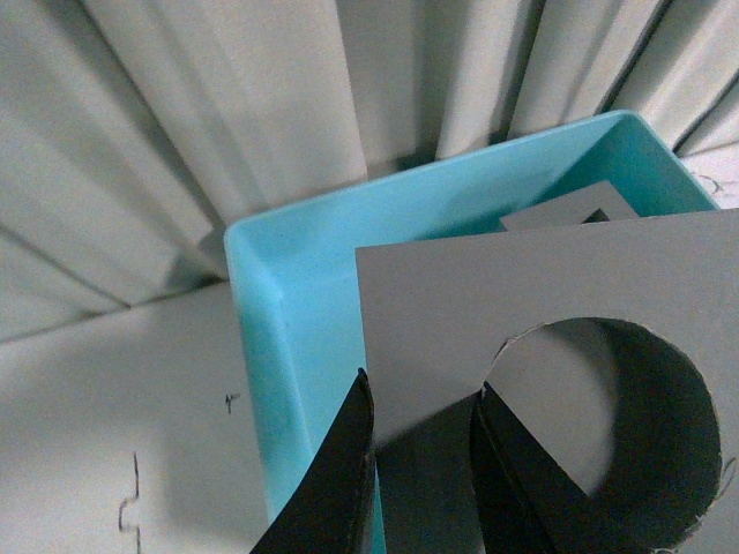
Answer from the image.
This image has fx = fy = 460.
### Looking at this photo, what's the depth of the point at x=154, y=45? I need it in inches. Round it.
Looks like 8 inches.

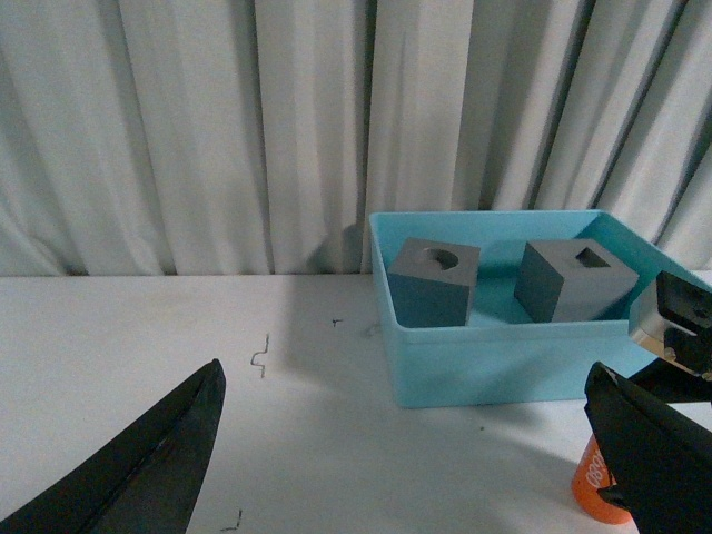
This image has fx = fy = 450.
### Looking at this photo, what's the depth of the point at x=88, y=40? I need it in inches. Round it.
Looks like 18 inches.

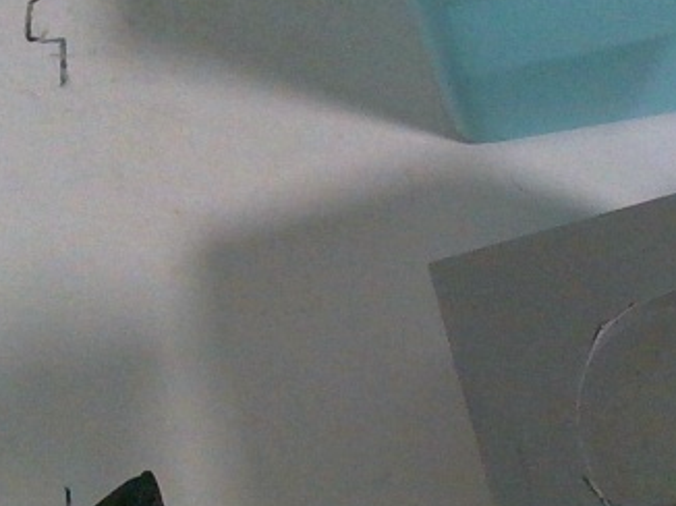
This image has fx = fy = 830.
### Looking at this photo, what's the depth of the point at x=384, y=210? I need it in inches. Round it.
Looks like 10 inches.

